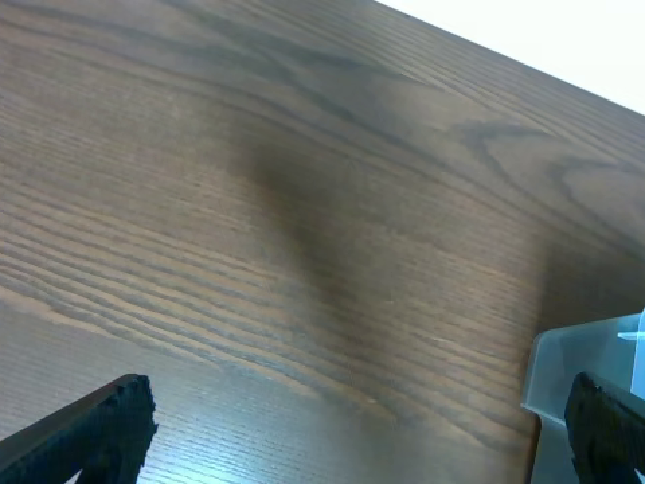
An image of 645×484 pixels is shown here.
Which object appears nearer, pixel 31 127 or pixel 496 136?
pixel 31 127

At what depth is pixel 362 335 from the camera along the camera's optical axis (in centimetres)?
34.3

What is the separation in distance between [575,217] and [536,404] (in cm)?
17.5

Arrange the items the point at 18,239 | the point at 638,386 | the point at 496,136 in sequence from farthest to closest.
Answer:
the point at 496,136 → the point at 18,239 → the point at 638,386

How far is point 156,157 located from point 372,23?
231mm

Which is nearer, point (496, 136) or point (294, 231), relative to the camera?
point (294, 231)

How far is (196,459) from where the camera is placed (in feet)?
1.02

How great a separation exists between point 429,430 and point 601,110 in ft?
1.16

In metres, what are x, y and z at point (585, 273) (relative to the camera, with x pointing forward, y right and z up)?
(0.380, 0.240, -0.029)

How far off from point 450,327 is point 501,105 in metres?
0.22

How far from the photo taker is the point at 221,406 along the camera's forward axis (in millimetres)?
319

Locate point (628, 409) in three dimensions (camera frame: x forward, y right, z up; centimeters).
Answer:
(7.2, 5.3, -2.9)

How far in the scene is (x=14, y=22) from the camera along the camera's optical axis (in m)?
0.36

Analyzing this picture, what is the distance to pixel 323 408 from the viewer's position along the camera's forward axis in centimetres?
32.8

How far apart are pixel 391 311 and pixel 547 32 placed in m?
0.29

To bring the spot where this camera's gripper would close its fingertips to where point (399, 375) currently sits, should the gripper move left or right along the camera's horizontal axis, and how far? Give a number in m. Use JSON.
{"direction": "right", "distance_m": 0.056}

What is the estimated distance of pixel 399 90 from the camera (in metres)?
0.39

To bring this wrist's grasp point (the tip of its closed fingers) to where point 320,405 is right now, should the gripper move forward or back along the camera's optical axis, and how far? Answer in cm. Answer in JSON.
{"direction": "forward", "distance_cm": 23.3}

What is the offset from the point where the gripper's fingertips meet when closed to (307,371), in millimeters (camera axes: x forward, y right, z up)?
(237, -17, -64)

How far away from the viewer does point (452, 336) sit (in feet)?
1.16

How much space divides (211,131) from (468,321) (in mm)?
263

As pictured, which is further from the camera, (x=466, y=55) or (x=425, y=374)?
(x=466, y=55)

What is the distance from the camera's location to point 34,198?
33.3 cm

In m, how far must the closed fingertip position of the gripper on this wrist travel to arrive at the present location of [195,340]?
0.25

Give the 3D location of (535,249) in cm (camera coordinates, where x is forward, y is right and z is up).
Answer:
(37.9, 19.2, -0.7)

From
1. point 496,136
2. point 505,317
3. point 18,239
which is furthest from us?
point 496,136

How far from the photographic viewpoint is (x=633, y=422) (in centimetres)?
7.0
